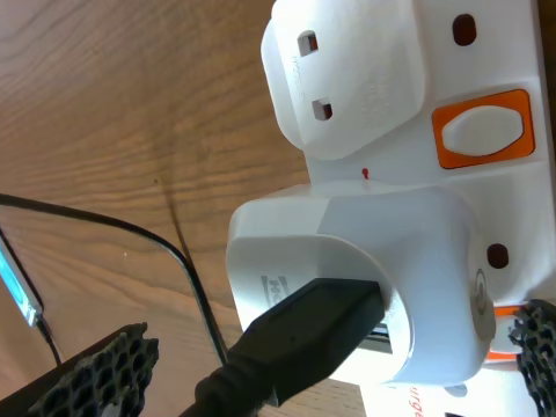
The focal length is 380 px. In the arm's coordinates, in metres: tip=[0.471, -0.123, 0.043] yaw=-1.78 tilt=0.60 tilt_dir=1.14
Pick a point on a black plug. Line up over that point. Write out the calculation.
Black plug: pixel (294, 345)
Where the gripper would land: (405, 264)
Offset right in the picture ≈ 0.014 m, after correcting for the viewing angle (in raw pixels, the point is left of the landing spot)
Offset up in the picture ≈ 0.024 m, after correcting for the viewing angle (in raw pixels, the point is below the landing spot)
Picture right, in the arm's axes = (cos(yaw), sin(yaw)) = (cos(-1.78), sin(-1.78)) = (-0.208, -0.978)
Picture up, in the arm's axes = (-sin(yaw), cos(yaw)) = (0.978, -0.208)
Move = offset right × picture right + offset up × picture up = 0.014 × (-0.208, -0.978) + 0.024 × (0.978, -0.208) = (0.021, -0.019) m
Target = tip + move = (0.471, -0.123) + (0.021, -0.019) = (0.492, -0.142) m
Distance to move = √(0.021² + (-0.019)²) = 0.028 m
Lined up to begin with (within 0.02 m)? 0.028 ≥ 0.02, so no
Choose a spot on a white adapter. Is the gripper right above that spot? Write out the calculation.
White adapter: pixel (405, 77)
Where the gripper would land: (405, 264)
Offset right in the picture ≈ 0.008 m
Offset up in the picture ≈ 0.064 m
Picture right, in the arm's axes = (cos(yaw), sin(yaw)) = (cos(-1.78), sin(-1.78)) = (-0.208, -0.978)
Picture up, in the arm's axes = (-sin(yaw), cos(yaw)) = (0.978, -0.208)
Move = offset right × picture right + offset up × picture up = 0.008 × (-0.208, -0.978) + 0.064 × (0.978, -0.208) = (0.061, -0.021) m
Target = tip + move = (0.471, -0.123) + (0.061, -0.021) = (0.532, -0.144) m
Distance to move = √(0.061² + (-0.021)²) = 0.065 m
Lined up (within 0.02 m)? 0.065 ≥ 0.02, so no
